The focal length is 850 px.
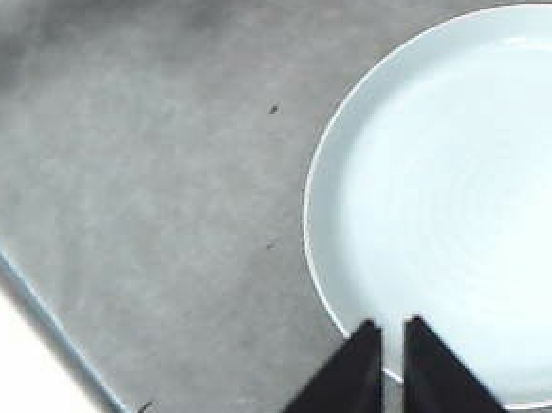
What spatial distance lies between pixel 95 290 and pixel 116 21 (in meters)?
0.170

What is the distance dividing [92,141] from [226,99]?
8.3cm

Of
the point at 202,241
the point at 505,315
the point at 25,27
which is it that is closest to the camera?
the point at 505,315

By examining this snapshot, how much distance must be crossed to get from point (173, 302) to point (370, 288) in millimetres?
103

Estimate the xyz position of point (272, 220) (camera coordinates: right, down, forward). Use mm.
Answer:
(-2, 7, 419)

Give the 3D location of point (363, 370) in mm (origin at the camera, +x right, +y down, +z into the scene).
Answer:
(11, 20, 105)

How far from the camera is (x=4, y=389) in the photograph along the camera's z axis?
0.449 m

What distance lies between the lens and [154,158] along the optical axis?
46.7 cm

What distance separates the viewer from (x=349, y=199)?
1.304 ft

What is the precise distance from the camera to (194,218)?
440mm

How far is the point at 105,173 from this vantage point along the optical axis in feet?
1.566

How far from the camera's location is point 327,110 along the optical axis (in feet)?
1.411

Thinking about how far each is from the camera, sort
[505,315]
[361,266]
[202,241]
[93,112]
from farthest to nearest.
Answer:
1. [93,112]
2. [202,241]
3. [361,266]
4. [505,315]

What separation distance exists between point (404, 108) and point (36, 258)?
211 mm

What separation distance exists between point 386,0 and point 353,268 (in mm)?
150

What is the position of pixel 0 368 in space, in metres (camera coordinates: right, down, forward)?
(-0.134, 0.079, 0.456)

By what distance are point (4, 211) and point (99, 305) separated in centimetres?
9.4

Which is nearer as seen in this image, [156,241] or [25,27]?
[156,241]

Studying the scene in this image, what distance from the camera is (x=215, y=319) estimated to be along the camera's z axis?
41.2 cm

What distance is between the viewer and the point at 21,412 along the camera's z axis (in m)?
0.440

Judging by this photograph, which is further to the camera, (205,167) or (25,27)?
(25,27)

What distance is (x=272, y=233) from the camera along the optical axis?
1.365 feet

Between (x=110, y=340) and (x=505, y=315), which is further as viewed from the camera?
(x=110, y=340)
